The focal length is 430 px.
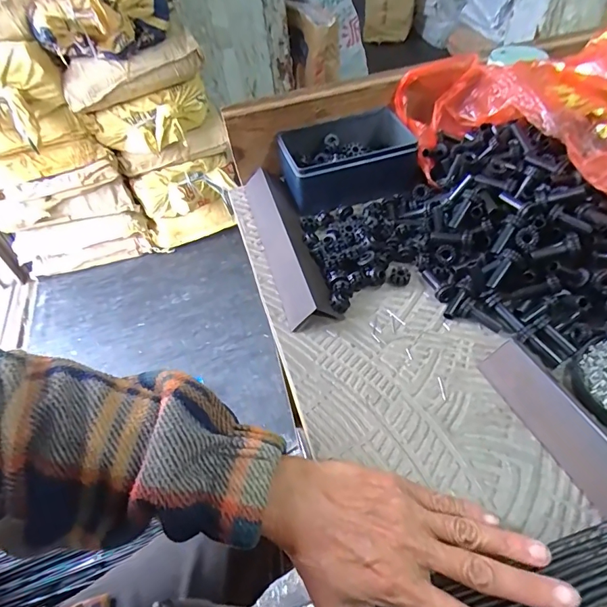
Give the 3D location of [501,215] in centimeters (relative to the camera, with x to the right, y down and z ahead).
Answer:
(18.6, -8.3, 40.0)

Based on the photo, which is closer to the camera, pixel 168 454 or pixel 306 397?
pixel 168 454

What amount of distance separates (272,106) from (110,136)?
1339mm

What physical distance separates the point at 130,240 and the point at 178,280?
11.00 inches

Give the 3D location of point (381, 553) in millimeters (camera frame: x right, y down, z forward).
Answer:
(44, 142, 242)

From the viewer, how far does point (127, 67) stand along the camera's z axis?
53.12 inches

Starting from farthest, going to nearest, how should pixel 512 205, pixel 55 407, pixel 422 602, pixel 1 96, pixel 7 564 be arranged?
pixel 1 96 → pixel 7 564 → pixel 512 205 → pixel 55 407 → pixel 422 602

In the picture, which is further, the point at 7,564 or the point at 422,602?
the point at 7,564

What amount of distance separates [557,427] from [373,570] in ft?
0.561

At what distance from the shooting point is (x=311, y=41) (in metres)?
1.895

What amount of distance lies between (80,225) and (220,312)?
0.695 m

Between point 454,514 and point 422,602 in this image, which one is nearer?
point 422,602

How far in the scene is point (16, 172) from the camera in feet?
5.136

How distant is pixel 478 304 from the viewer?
0.389 meters

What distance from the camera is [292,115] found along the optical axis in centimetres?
50.4

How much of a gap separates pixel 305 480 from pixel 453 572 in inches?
3.78

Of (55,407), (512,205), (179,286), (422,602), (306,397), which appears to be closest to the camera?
(422,602)

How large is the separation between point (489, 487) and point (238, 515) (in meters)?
0.169

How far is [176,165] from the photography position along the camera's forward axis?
1.664m

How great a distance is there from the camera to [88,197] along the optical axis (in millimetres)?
1630

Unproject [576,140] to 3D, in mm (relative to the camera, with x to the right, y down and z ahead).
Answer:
(246, -147, 385)

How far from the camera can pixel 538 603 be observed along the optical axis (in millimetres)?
223

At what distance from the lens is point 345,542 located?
0.249 meters
